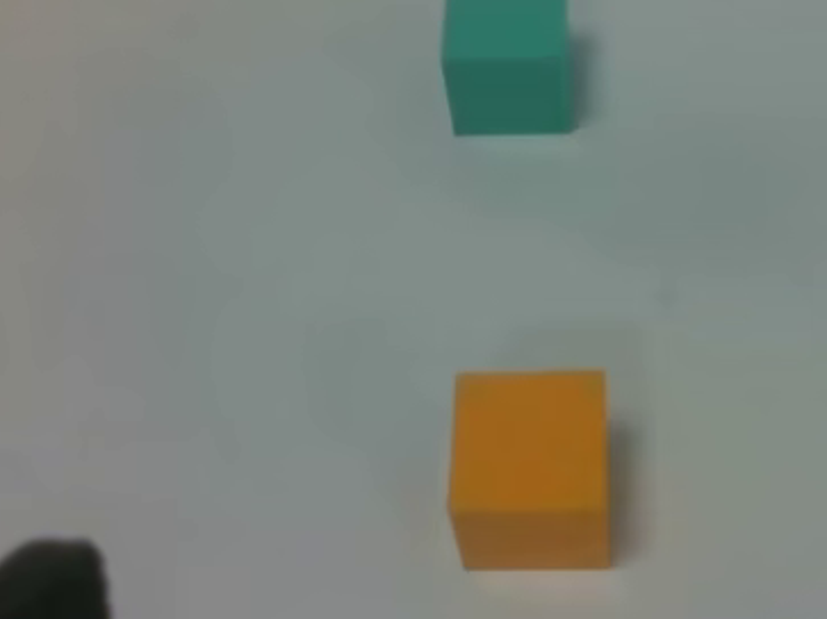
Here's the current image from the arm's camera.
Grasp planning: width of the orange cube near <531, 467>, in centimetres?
4.1cm.
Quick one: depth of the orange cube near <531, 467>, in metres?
0.349m.
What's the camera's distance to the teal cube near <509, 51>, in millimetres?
441mm.
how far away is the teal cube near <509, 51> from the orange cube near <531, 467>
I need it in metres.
0.151m.
